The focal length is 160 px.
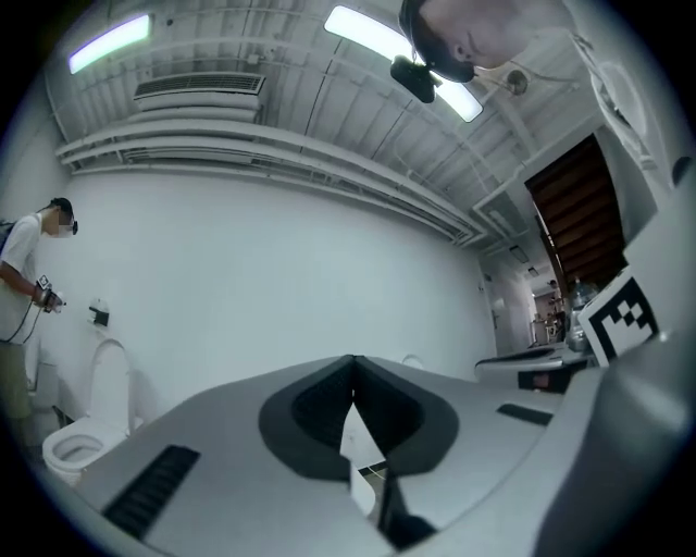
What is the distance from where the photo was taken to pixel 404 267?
5.508ft

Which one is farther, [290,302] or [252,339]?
[290,302]

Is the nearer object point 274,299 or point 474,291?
point 274,299

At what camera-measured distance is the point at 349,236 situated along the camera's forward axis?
151.4 cm

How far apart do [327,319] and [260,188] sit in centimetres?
130.8

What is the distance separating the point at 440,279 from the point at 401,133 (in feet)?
5.510

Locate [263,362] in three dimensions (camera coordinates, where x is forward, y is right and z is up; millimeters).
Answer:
(891, -539, -537)

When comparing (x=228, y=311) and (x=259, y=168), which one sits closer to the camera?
(x=228, y=311)

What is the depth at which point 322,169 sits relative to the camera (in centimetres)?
127.5

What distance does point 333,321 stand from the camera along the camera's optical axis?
3.848ft

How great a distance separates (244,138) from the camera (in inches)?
38.82

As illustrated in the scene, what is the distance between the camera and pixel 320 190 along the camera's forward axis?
157.7 cm

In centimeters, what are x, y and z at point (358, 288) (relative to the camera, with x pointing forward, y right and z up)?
(135.7, 7.0, -9.8)

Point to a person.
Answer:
[22,272]

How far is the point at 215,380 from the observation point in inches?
28.70

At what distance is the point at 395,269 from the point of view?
161.5 centimetres

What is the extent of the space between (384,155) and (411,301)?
1550mm

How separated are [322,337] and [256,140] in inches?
66.56
